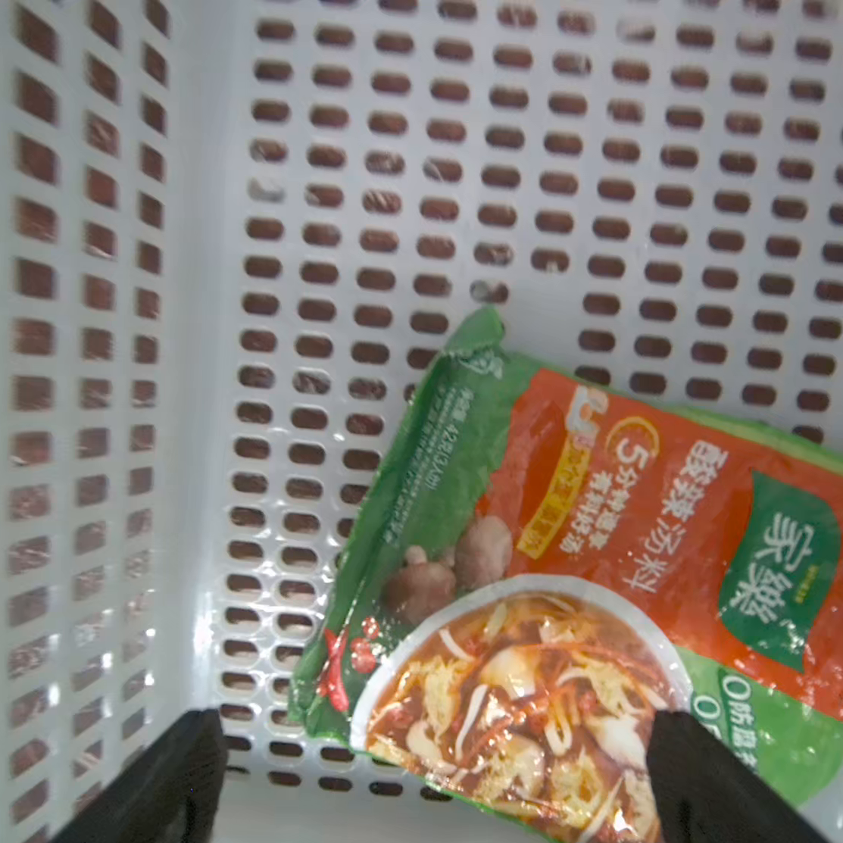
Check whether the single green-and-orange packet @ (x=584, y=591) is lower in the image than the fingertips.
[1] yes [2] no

[2]

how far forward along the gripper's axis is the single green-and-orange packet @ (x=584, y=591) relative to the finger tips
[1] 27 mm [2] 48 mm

[2]

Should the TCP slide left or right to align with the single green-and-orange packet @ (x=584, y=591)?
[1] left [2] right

[2]

